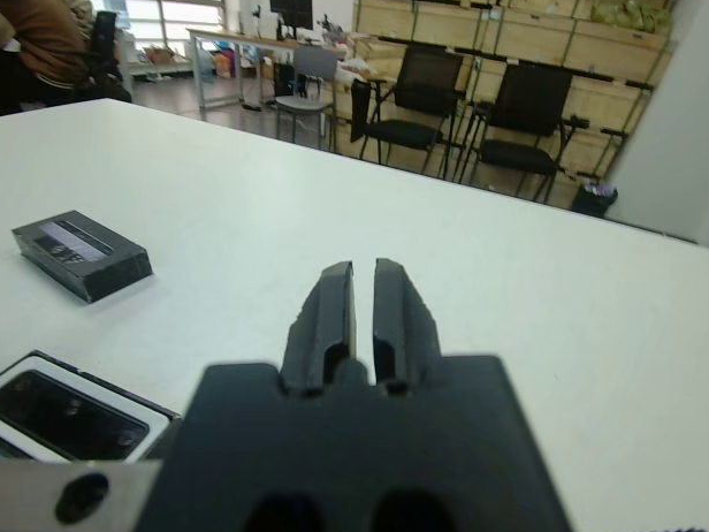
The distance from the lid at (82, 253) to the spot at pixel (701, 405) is 20 inches.
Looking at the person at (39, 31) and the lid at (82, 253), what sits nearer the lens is the lid.
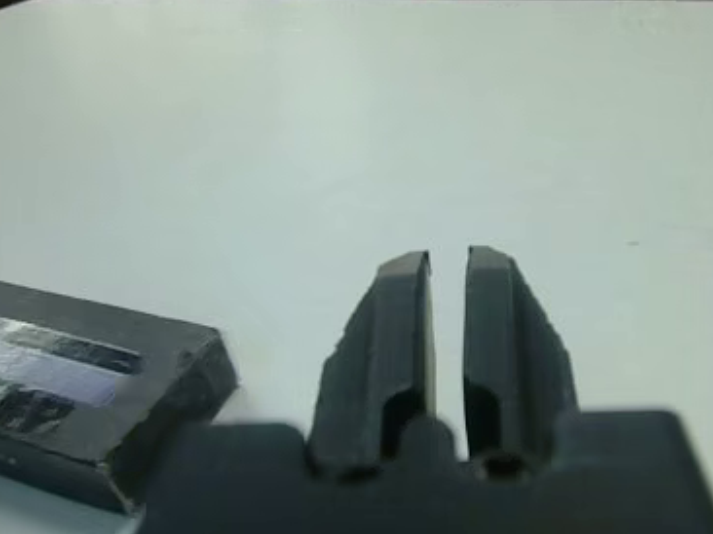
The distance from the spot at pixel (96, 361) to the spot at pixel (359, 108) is 11 inches.
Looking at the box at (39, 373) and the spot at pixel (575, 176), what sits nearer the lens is the box at (39, 373).
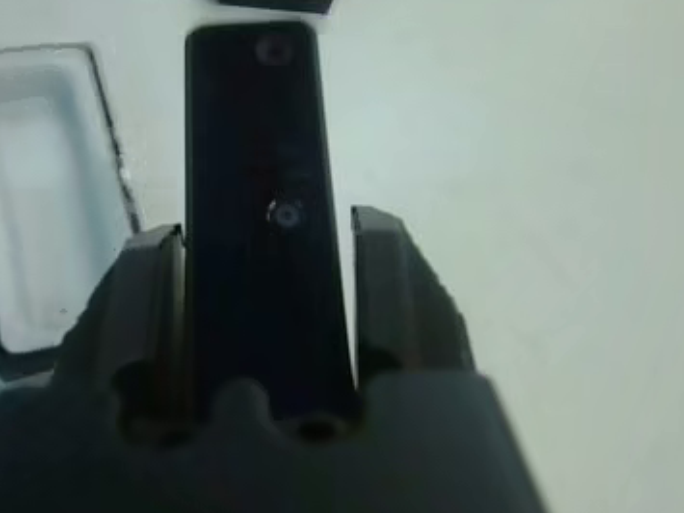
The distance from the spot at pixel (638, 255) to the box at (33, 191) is 10 inches.
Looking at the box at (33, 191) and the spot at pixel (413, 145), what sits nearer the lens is the box at (33, 191).
